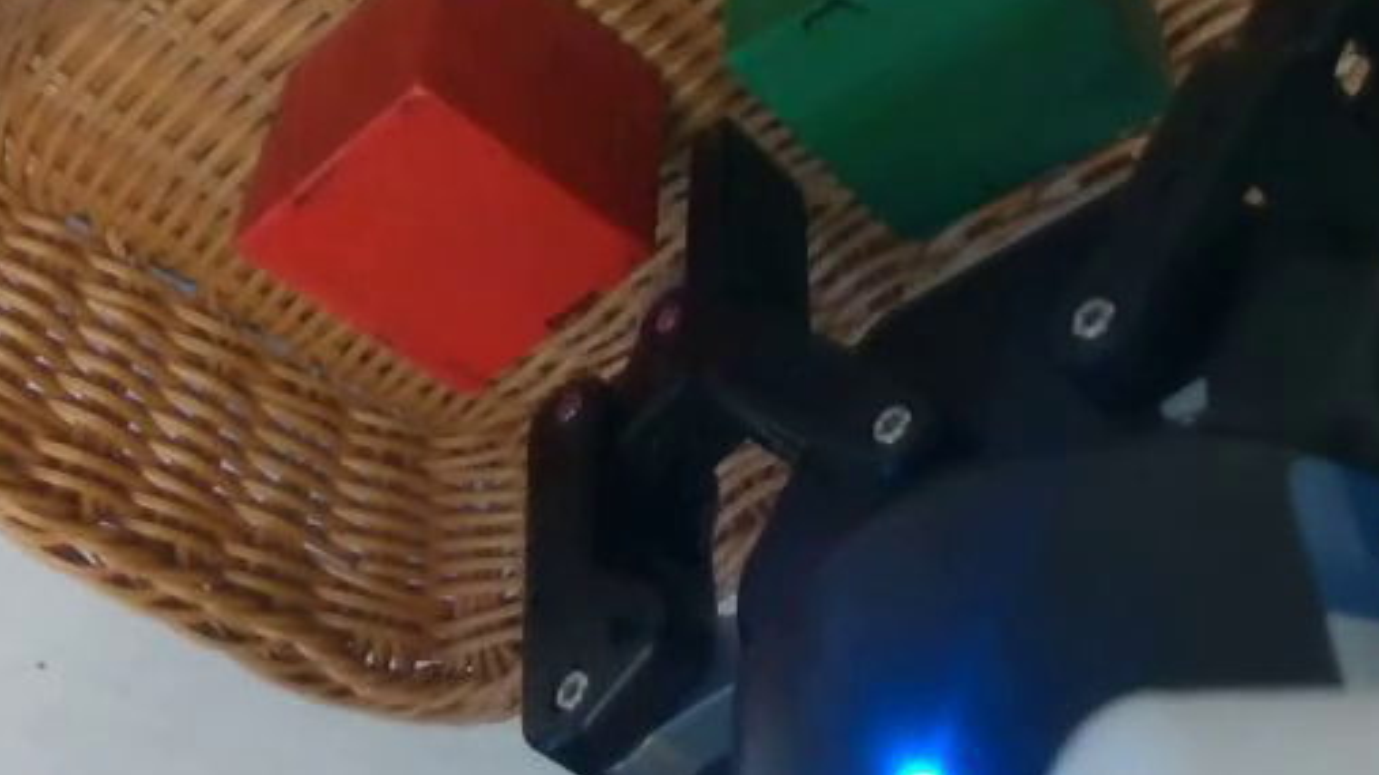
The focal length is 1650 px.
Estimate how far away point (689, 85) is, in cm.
31.6
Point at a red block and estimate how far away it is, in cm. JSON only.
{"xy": [455, 180], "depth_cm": 26.1}
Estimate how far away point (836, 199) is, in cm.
32.9
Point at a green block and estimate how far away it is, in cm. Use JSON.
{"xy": [939, 12], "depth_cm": 24.3}
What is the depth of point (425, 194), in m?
0.262
